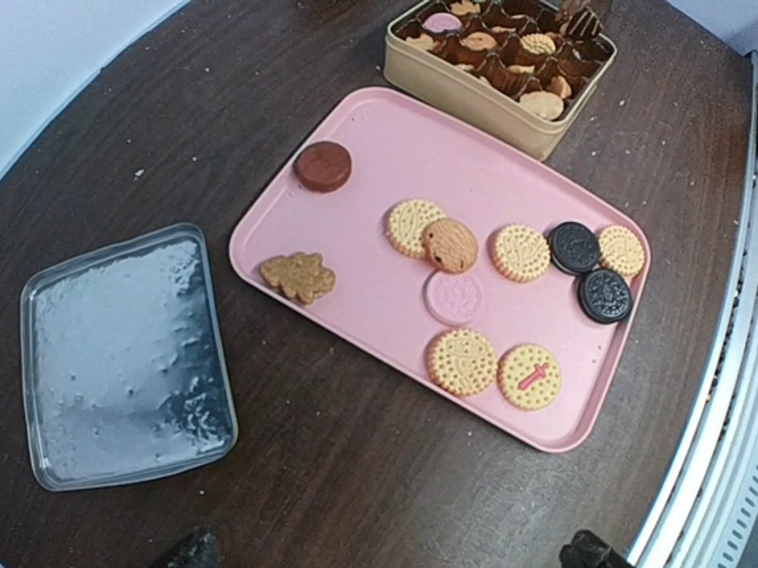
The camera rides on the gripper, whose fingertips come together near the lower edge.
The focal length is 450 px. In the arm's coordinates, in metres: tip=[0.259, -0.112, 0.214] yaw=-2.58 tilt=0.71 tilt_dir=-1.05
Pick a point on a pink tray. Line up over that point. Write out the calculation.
Pink tray: at (411, 151)
Going straight down, the gripper lands at: (380, 493)
Offset right in the picture: about 0.025 m
Offset up in the picture: about 0.275 m
Picture right, in the arm's axes = (cos(yaw), sin(yaw)) = (cos(-2.58), sin(-2.58)) = (-0.846, -0.533)
Picture up, in the arm's axes = (-sin(yaw), cos(yaw)) = (0.533, -0.846)
Move = offset right * picture right + offset up * picture up = 0.025 * (-0.846, -0.533) + 0.275 * (0.533, -0.846) = (0.125, -0.246) m
Target = tip + move = (0.259, -0.112) + (0.125, -0.246) = (0.384, -0.358) m
Distance to move = sqrt(0.125^2 + (-0.246)^2) = 0.276 m
Lined up already (within 0.02 m)? 0.276 >= 0.02, so no
